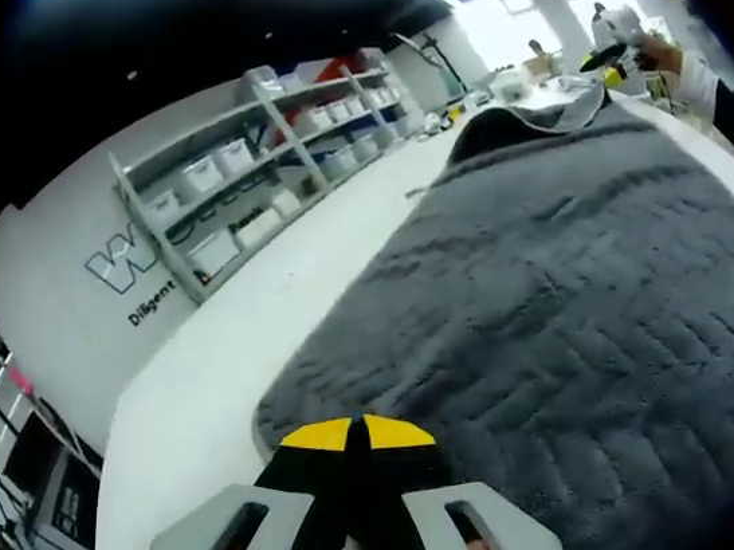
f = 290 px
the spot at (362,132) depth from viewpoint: 396 centimeters
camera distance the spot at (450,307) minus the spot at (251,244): -215 centimeters
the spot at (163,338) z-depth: 194 centimeters
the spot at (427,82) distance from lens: 445 centimeters
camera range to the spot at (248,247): 226 centimeters
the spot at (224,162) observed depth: 191 centimeters
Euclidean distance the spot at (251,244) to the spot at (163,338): 115 centimeters
